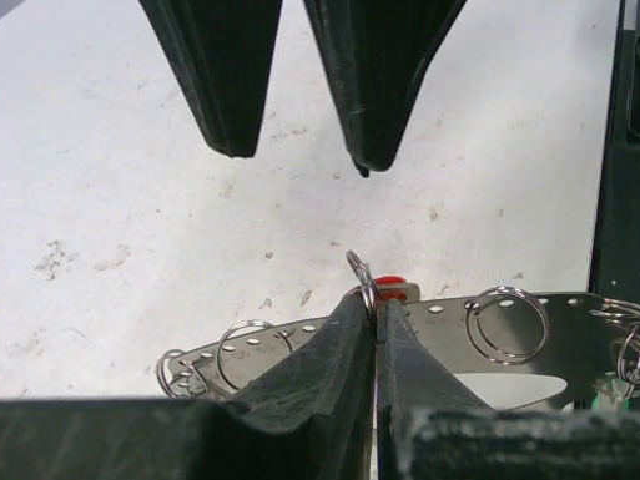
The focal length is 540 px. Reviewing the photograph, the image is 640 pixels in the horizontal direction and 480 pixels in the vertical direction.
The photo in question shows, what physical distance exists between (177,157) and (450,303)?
342mm

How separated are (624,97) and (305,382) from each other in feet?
1.247

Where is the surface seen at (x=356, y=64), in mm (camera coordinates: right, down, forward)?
(8, -36, 112)

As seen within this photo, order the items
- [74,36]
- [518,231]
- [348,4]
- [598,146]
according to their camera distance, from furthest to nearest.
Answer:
[74,36] > [598,146] > [518,231] > [348,4]

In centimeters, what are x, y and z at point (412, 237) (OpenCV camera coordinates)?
(5.9, -0.2, 33.5)

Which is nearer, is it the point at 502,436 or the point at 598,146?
the point at 502,436

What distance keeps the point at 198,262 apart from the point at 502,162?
0.214 m

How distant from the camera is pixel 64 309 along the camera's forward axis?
368mm

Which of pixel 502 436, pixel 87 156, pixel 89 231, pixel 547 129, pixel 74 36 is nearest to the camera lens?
pixel 502 436

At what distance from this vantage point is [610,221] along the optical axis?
30.4 cm

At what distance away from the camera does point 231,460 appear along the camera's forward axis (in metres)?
0.042

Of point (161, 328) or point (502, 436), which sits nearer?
point (502, 436)

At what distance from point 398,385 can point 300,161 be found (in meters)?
0.337

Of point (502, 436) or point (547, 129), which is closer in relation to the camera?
point (502, 436)

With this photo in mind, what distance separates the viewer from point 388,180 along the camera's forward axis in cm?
37.3

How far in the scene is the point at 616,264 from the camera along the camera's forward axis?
0.936 ft

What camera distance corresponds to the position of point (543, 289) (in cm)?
28.8

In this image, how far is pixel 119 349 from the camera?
0.336 meters

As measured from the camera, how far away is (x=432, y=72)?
1.448 feet

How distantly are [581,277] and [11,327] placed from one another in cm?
35.3

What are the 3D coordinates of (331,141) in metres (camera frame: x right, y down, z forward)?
(0.010, -0.075, 0.414)

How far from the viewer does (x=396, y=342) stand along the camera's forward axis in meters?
0.105
